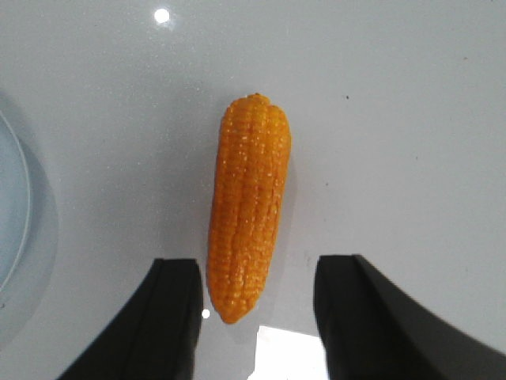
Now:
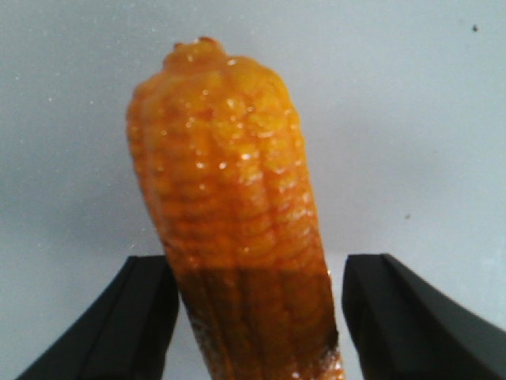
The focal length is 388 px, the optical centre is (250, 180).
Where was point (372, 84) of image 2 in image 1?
[303, 124]
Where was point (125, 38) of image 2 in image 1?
[192, 104]
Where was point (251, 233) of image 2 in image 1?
[248, 156]
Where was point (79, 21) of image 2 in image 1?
[173, 97]
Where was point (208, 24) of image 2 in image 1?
[229, 99]
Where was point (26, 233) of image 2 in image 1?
[135, 192]
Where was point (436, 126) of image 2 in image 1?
[335, 143]
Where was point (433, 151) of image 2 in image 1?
[335, 155]
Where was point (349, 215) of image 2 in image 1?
[297, 186]
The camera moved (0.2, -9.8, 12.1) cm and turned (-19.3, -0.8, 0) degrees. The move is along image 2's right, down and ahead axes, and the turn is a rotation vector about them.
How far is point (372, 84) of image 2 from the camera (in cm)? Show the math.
In image 1: (303, 124)
Lens distortion: small
Without the rotation = (303, 124) rotated by (19.3, 0.8, 0) degrees = (315, -22)
Shift in y = -22 - 84 = -106 px
Pixels from centre = -22 - 180 = -202 px
Depth = (focal length × move down - pixels from centre × move ahead) / shift = (388 × (-9.8) - (-202) × 12.1) / (-106) = (-3802.4 - (-2444.2)) / (-106) = -1358.2 / (-106) = 12.8 cm
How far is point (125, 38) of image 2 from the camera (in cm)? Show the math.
In image 1: (192, 104)
Lens distortion: small
Without the rotation = (192, 104) rotated by (19.3, 0.8, 0) degrees = (190, -47)
Shift in y = -47 - 38 = -85 px
Pixels from centre = -47 - 180 = -227 px
Depth = (focal length × move down - pixels from centre × move ahead) / shift = (388 × (-9.8) - (-227) × 12.1) / (-85) = (-3802.4 - (-2746.7)) / (-85) = -1055.7 / (-85) = 12.4 cm
